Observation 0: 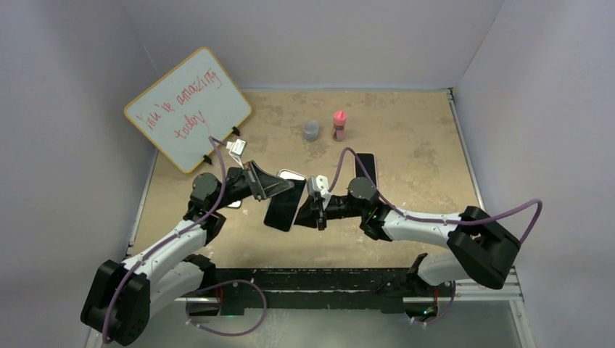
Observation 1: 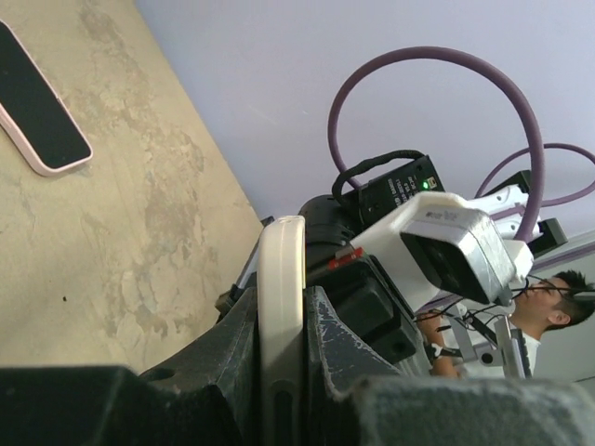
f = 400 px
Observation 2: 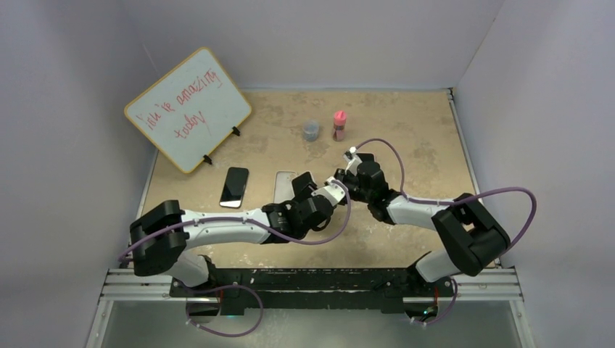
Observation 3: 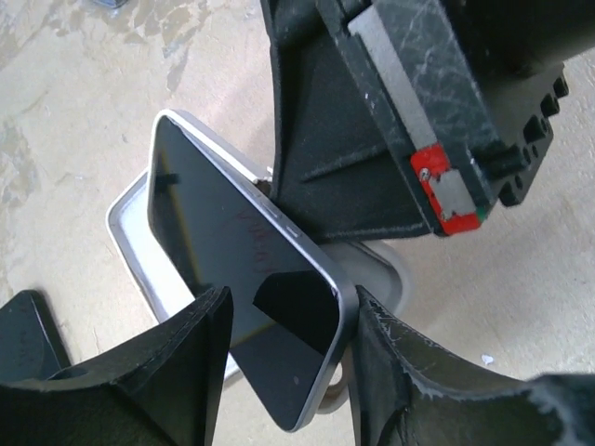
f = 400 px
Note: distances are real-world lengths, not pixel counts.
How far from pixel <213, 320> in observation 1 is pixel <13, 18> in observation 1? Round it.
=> Approx. 40 centimeters
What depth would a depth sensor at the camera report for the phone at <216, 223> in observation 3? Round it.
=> Approx. 17 centimeters
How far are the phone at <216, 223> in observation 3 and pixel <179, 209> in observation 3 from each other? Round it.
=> Approx. 3 centimeters
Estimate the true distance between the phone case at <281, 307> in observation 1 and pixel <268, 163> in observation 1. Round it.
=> Approx. 71 centimeters
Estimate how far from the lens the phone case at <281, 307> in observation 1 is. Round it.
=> Approx. 10 centimeters
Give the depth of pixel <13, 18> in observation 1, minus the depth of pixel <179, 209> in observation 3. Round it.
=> 22 centimeters
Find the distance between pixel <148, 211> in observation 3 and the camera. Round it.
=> Approx. 22 centimeters
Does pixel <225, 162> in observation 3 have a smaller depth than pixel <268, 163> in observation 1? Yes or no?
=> Yes
